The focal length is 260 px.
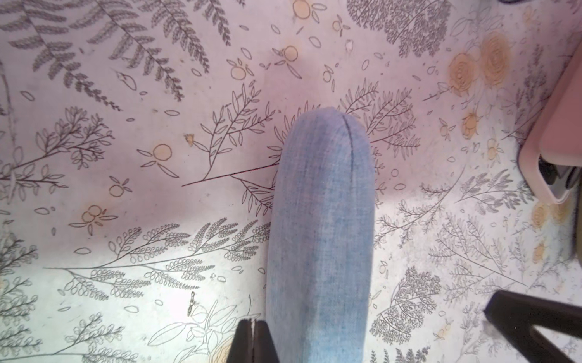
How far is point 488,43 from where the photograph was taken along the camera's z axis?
225 millimetres

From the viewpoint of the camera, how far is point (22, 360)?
0.344ft

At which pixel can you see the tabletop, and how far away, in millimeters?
(66,166), 106 millimeters

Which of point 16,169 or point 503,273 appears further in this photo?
point 503,273

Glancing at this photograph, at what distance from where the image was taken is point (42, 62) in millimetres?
98

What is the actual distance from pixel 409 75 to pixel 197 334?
207 millimetres

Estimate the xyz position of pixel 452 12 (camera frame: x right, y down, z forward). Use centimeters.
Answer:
(11.4, -11.4, 20.3)

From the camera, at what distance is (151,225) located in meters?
0.12

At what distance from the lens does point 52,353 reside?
110 millimetres

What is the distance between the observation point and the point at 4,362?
0.334 feet

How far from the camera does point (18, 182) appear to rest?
3.87 inches

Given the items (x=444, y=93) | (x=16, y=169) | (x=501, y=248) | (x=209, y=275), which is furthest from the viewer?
(x=501, y=248)

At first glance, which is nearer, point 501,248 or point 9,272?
point 9,272

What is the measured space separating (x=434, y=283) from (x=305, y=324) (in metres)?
0.17

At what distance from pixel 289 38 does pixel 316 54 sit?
19 millimetres

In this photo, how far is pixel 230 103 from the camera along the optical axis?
137 millimetres

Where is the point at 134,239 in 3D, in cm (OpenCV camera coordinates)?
(-7.9, 2.7, 12.2)
